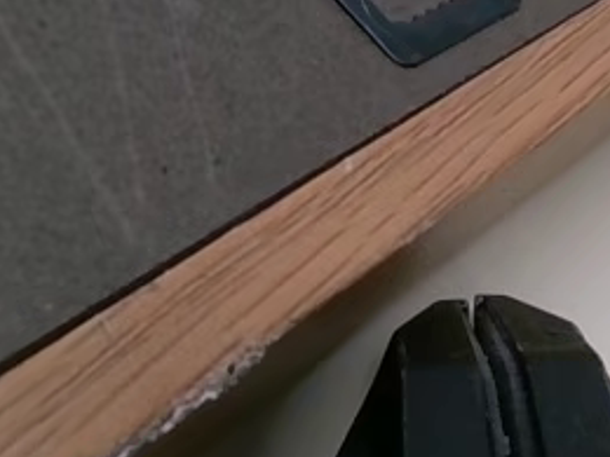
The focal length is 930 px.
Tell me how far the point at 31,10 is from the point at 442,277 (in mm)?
54

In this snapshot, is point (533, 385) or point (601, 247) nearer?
point (533, 385)

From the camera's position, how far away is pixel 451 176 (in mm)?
90

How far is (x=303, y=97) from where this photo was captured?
0.093 metres

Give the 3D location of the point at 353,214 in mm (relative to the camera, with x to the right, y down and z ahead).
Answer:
(5, -1, 85)

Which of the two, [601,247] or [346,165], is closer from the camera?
[346,165]

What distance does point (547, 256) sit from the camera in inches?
4.68

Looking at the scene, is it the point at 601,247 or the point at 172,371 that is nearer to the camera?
the point at 172,371

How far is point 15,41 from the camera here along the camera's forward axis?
8.9cm

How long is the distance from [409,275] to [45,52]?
4.3cm

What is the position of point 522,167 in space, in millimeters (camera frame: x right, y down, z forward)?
(24, -7, 99)

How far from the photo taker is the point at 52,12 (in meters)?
0.092

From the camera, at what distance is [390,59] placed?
0.098 m

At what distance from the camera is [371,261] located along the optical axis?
0.082 meters

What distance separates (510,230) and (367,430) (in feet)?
0.160

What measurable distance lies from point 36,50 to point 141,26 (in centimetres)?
1.0

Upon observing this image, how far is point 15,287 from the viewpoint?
0.076 metres

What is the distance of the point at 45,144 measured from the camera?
0.276 ft

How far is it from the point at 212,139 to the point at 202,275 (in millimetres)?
15

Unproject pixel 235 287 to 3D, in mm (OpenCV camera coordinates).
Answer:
(-6, 5, 79)
